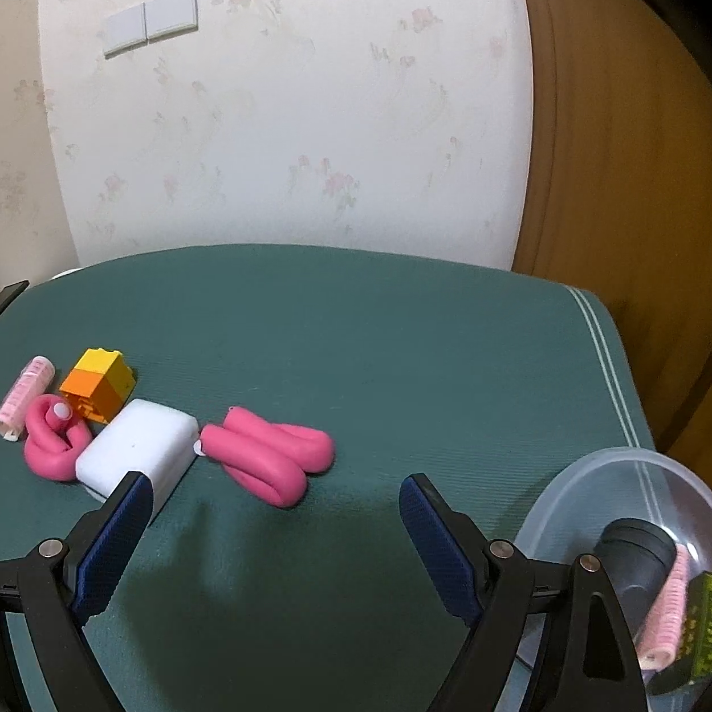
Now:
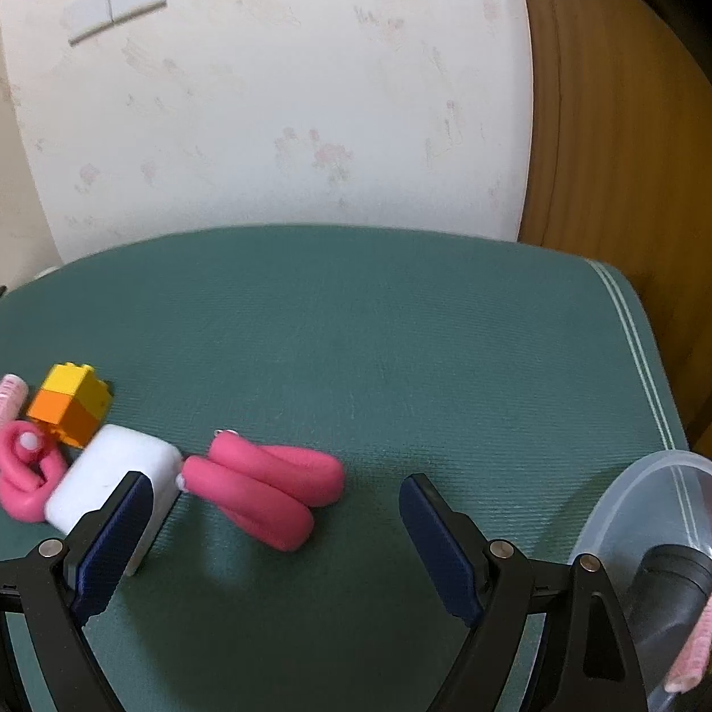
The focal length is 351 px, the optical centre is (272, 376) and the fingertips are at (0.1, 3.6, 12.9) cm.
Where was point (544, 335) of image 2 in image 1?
[521, 349]
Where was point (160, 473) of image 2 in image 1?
[179, 441]
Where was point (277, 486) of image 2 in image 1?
[279, 451]
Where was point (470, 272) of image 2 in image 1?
[456, 293]
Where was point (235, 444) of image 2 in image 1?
[245, 418]
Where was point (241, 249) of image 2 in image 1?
[254, 264]
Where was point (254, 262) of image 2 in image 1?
[265, 275]
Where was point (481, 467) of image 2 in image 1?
[456, 453]
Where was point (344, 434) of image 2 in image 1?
[336, 419]
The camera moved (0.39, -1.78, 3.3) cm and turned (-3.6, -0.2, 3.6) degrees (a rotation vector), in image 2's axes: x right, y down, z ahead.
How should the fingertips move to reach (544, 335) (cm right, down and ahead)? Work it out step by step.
Same point in image 1: (521, 349)
Lens distortion: too large to triangulate
Depth ≈ 17.1 cm
Right of the camera ≈ 17.2 cm
Down from the camera ≈ -2.6 cm
Offset = (right, down, depth) − fingertips = (17.2, -2.6, 17.1) − (0.1, 3.6, 12.9) = (17.1, -6.2, 4.2) cm
Between the fingers? no
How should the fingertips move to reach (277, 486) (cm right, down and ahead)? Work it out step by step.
Same point in image 1: (279, 451)
Lens distortion: small
Without the rotation = (279, 451) rotated by (3.6, 0.2, -3.6) degrees = (284, 428)
Disparity in y = 428 − 486 = -58 px
Pixels from centre = 428 − 376 = 52 px
Depth = (focal length × move down − pixels from centre × move ahead) / disparity = (351 × (-1.78) − 52 × 3.3) / (-58) = (-624.78 − 171.6) / (-58) = -796.38 / (-58) = 13.7 cm
Right of the camera = (x − centre x) × depth / focal length = (277 − 272) × 13.7 / 351 = 0.2 cm
Down from the camera = (y − centre y) × depth / focal length = (486 − 376) × 13.7 / 351 = 4.3 cm
Offset = (right, down, depth) − fingertips = (0.2, 4.3, 13.7) − (0.1, 3.6, 12.9) = (0.1, 0.7, 0.8) cm
Between the fingers? maybe
